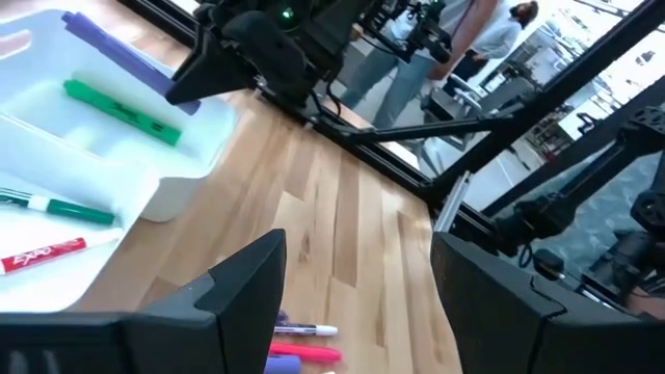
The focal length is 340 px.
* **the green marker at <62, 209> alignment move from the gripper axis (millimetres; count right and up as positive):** [-233, -53]
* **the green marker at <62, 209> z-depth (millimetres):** 273
